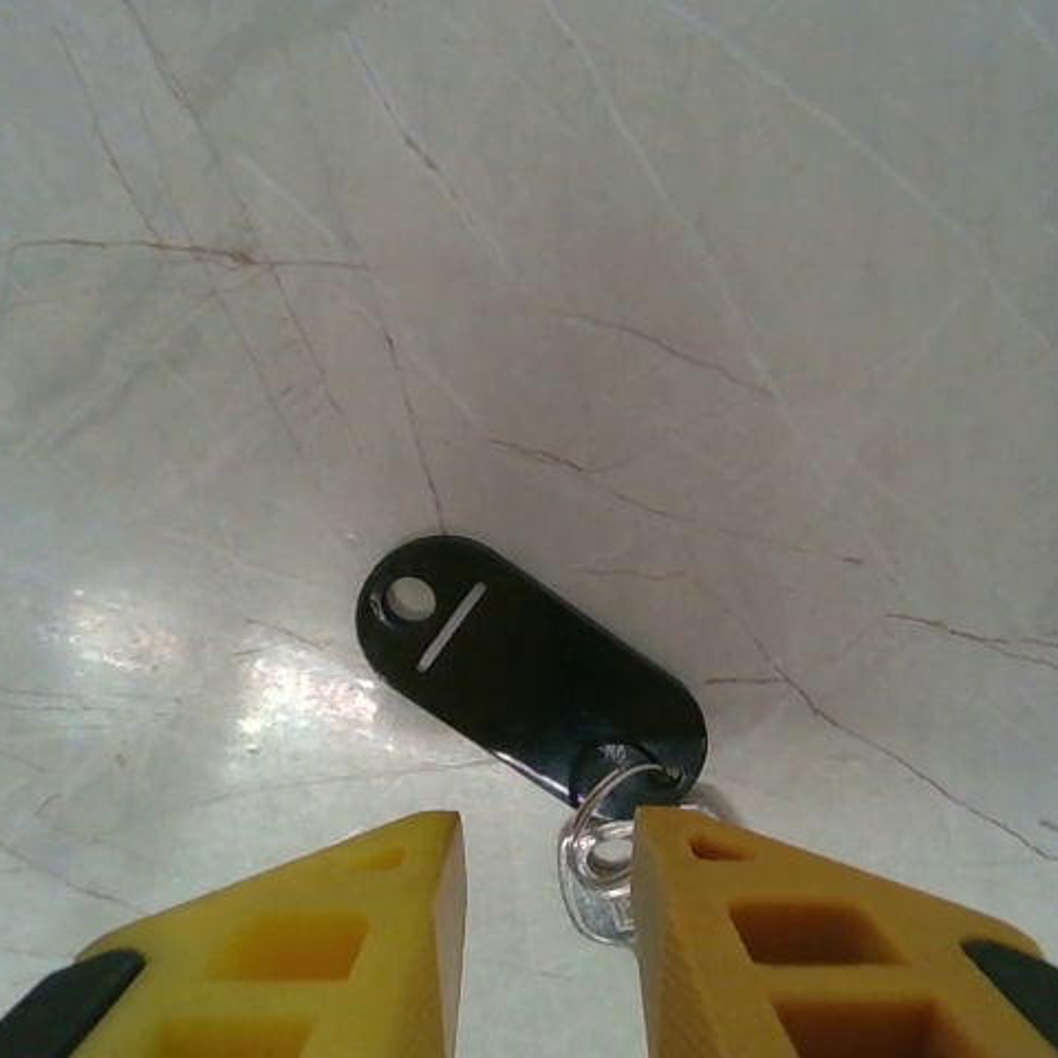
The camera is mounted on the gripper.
how long the black tag at x=481, y=649 in real life
No need to be exact. Say it as you would aloud.

Five centimetres.

Would you say the black tag at x=481, y=649 is wider than 4.1 centimetres? Answer yes or no.

No.

What's the distance from my viewpoint to the black tag at x=481, y=649? No need to be exact. Say it as you would aloud.

Eleven centimetres.

